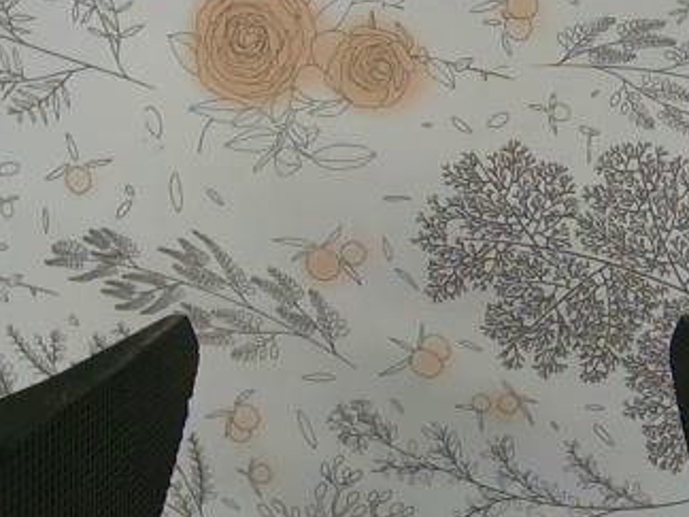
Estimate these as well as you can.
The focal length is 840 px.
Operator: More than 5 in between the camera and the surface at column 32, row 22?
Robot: yep
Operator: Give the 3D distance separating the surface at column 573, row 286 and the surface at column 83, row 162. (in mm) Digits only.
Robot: 170
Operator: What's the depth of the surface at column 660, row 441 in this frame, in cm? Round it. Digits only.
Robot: 27
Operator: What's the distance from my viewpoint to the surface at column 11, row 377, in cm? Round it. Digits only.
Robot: 31
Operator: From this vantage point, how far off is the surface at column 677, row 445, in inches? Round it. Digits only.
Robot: 10
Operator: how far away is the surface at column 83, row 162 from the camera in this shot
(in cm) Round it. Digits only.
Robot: 29
